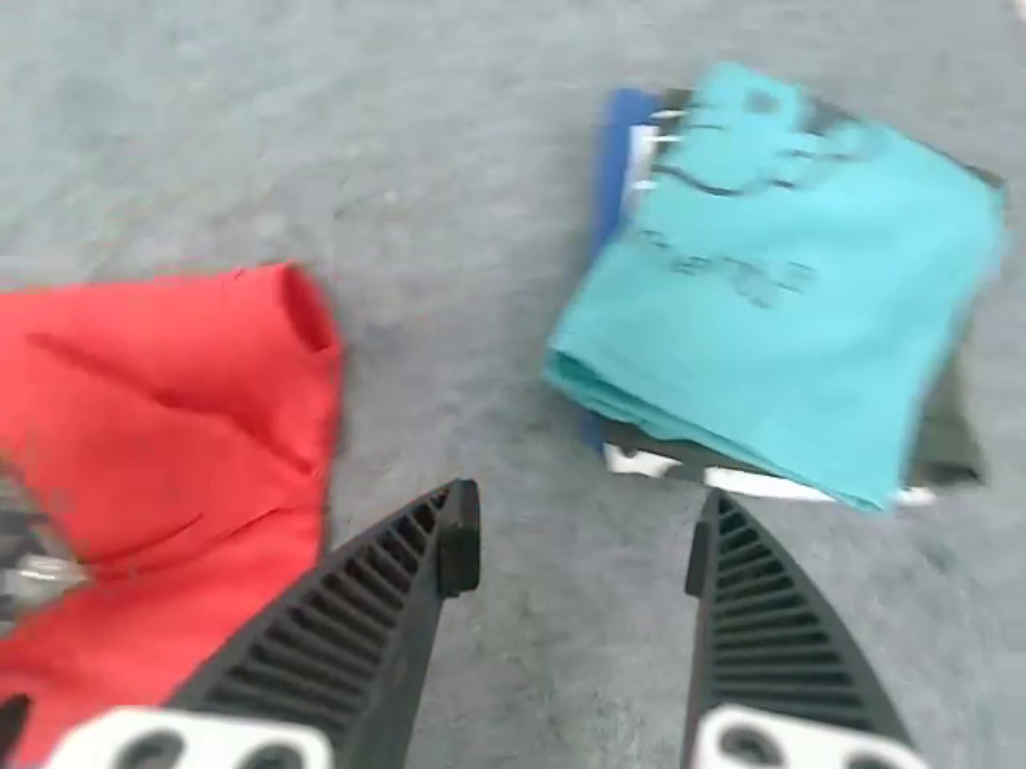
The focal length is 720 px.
Can I get the width of the teal shirt? Close to 13.3 cm.
